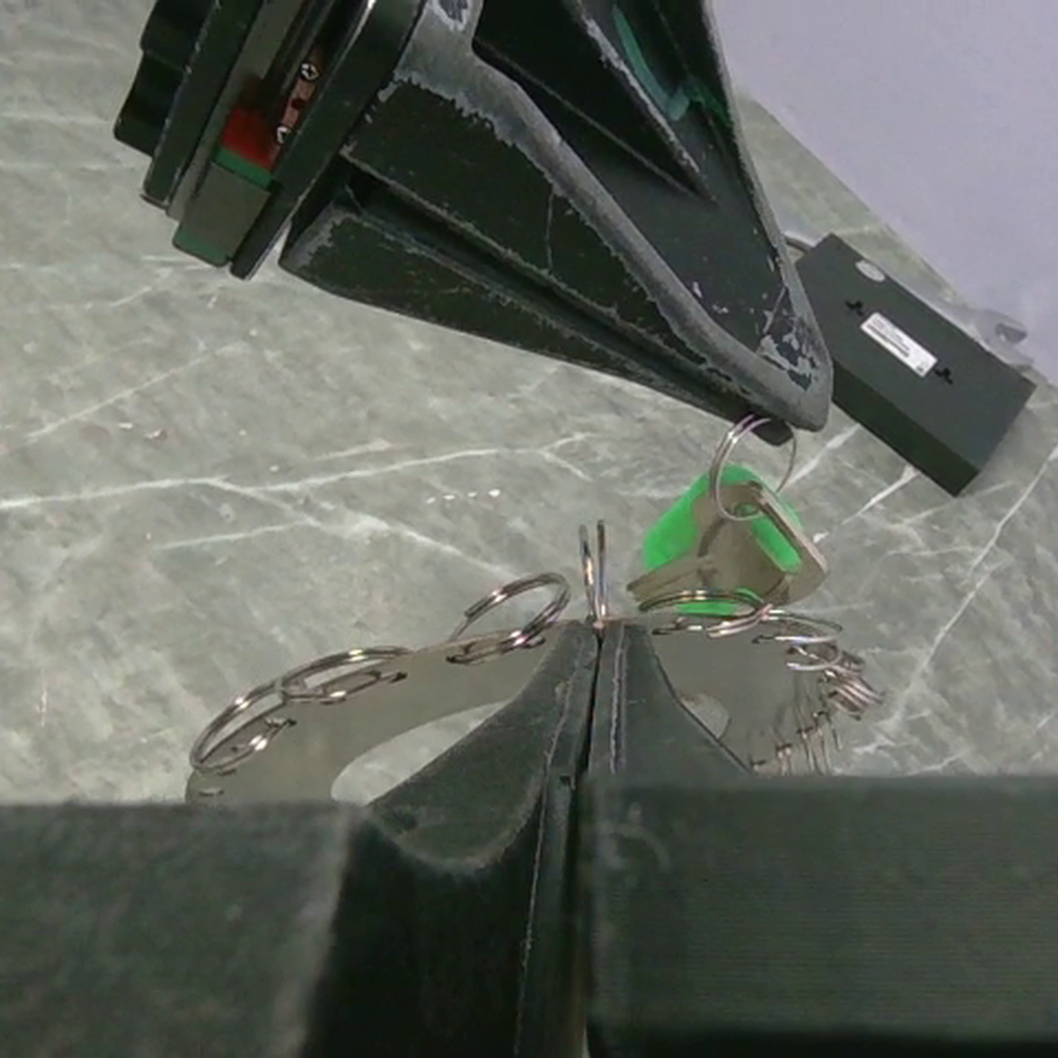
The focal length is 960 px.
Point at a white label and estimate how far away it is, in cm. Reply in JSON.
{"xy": [884, 331], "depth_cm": 56.0}
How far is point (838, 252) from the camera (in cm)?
58.9
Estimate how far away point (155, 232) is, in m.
0.462
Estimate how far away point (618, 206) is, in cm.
12.4
